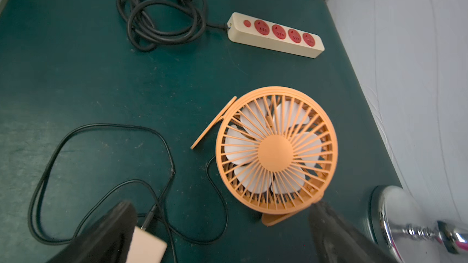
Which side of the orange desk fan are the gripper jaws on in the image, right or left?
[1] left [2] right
[1] left
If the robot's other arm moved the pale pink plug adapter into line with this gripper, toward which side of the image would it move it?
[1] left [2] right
[2] right
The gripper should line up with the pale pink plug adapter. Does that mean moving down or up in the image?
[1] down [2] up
[1] down
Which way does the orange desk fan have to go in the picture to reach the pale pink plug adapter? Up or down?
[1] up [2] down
[2] down
